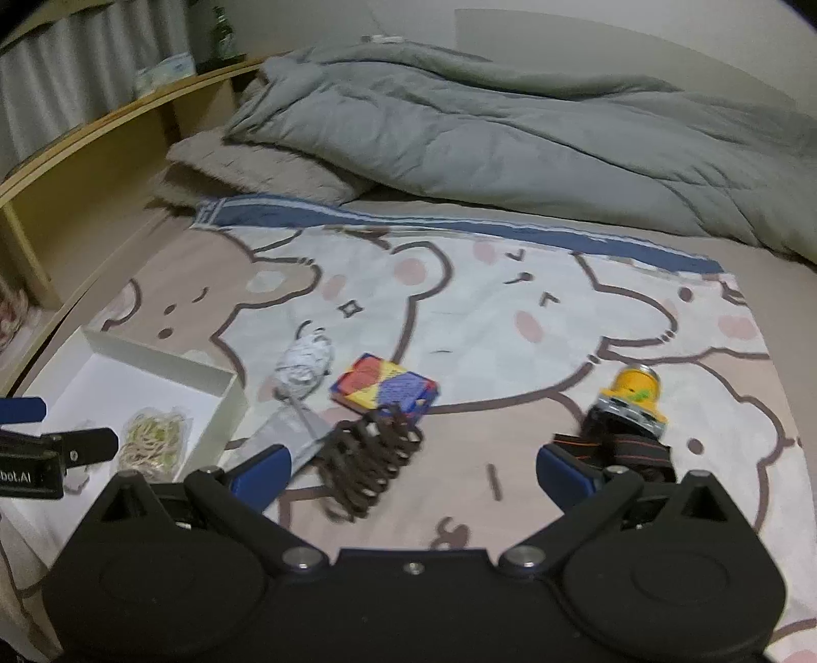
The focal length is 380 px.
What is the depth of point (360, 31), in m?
0.861
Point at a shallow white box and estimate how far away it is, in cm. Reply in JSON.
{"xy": [100, 378], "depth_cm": 38.9}
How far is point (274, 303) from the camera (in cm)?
49.4
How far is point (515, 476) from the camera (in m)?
0.302
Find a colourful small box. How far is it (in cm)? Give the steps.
Location: (376, 383)
Endpoints: (342, 374), (429, 407)
Span in pixels = √((429 − 342)² + (407 − 374)²) = 93 px
Actual span ≈ 9.4 cm
Depth = focal length × actual span ÷ span in pixels = 380 × 9.4 ÷ 93 = 38.4 cm
